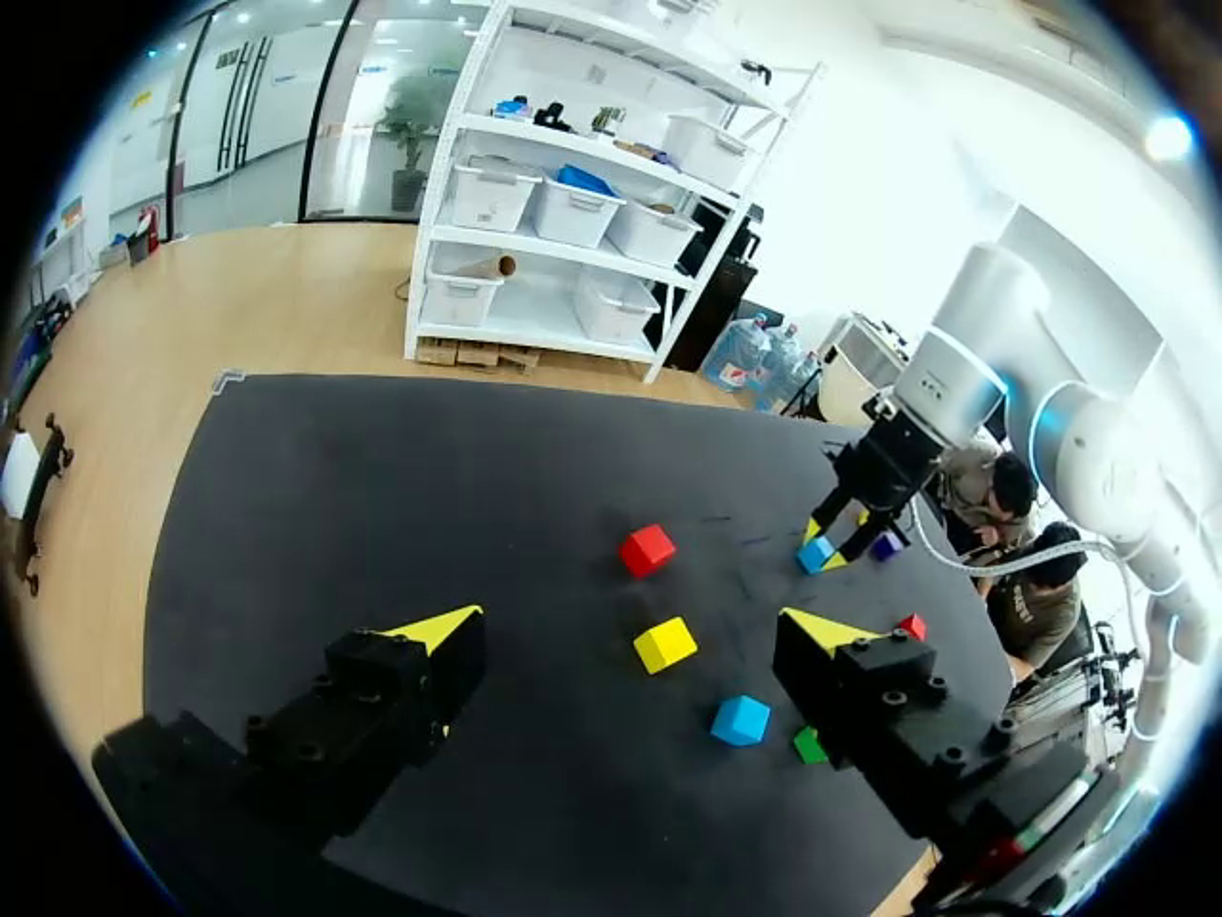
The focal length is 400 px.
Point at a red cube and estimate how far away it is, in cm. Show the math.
Position in the image: (646, 549)
Edge pixels: (626, 563), (668, 535)
Size in pixels = √((668 − 626)² + (563 − 535)²) = 50 px
True size ≈ 4.1 cm
Depth = focal length × true size ÷ size in pixels = 400 × 4.1 ÷ 50 = 32.8 cm
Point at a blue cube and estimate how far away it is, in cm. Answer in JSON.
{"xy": [739, 725], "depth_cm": 24.0}
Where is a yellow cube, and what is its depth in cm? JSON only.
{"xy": [663, 644], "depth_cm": 26.6}
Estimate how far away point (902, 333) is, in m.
2.58
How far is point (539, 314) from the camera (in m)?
1.67
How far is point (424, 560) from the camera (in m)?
0.26
